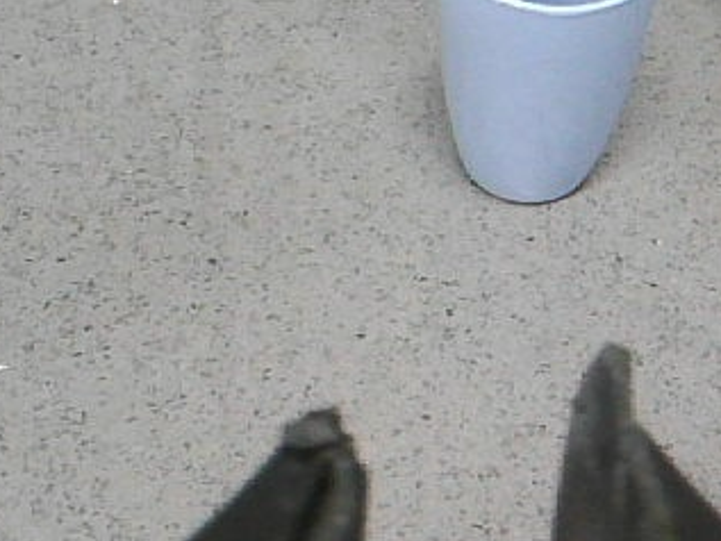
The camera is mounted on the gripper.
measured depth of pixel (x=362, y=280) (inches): 16.2
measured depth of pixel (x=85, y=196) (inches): 17.4
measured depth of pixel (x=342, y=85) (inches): 18.9
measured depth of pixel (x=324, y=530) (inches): 4.0
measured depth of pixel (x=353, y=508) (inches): 4.3
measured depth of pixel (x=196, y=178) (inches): 17.6
